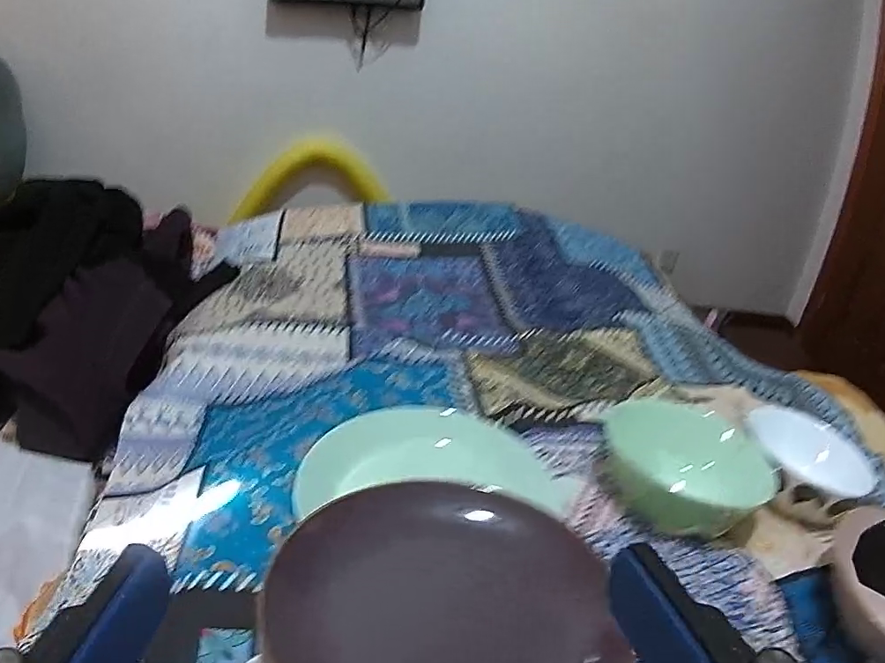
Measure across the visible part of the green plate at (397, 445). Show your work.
Physical size ≈ 16.9 cm
Edge pixels: (301, 464), (541, 461)
Apparent size = √((541 - 301)² + (464 - 461)²) = 240 px
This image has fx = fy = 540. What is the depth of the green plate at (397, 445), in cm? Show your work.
Depth = focal length × physical size / apparent size = 540 × 16.9 / 240 = 38.0 cm
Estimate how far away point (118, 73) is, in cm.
111.1
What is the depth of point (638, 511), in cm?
33.1
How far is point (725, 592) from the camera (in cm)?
27.0
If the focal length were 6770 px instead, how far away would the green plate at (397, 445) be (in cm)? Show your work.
Depth = focal length × physical size / apparent size = 6770 × 16.9 / 240 = 476.7 cm
